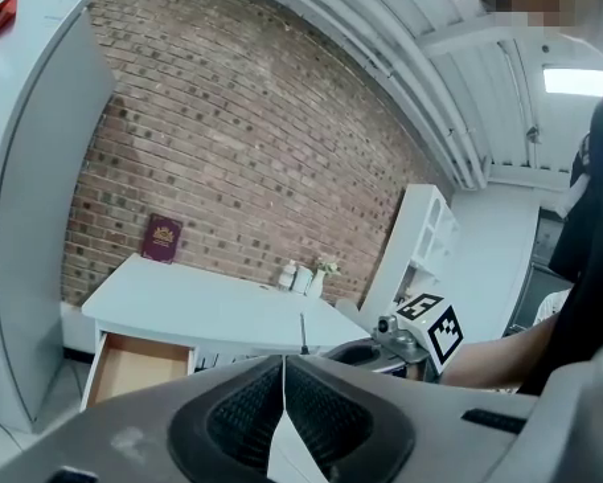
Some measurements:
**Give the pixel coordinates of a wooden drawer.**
(130, 365)

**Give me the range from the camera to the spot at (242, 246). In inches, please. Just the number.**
43.3

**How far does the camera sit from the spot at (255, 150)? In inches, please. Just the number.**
40.7

